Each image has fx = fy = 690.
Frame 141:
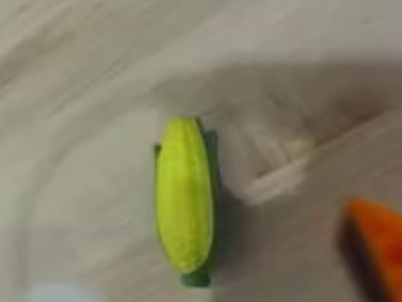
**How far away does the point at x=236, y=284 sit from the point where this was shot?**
~0.393 m

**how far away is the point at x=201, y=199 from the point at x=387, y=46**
~0.131 m

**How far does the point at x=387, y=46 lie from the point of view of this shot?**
~0.402 m

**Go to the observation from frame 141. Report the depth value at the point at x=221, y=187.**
~0.402 m

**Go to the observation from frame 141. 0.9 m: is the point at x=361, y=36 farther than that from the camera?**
no

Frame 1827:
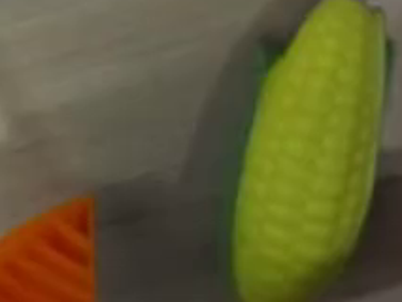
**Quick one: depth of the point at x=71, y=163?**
~0.194 m

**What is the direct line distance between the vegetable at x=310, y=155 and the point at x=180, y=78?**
~0.047 m

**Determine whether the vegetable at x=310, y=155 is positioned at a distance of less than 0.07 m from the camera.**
no

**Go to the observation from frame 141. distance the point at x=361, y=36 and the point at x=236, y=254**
~0.137 m

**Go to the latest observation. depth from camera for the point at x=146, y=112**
~0.194 m

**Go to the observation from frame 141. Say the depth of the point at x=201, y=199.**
~0.377 m

